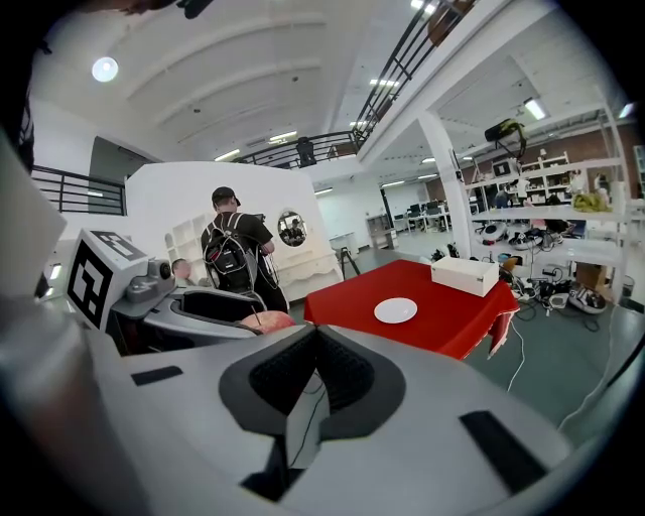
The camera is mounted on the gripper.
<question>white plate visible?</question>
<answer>yes</answer>
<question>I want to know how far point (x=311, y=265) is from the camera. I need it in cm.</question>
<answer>206 cm</answer>
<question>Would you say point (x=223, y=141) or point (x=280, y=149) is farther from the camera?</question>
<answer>point (x=223, y=141)</answer>
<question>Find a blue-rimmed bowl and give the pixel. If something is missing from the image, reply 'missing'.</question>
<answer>missing</answer>
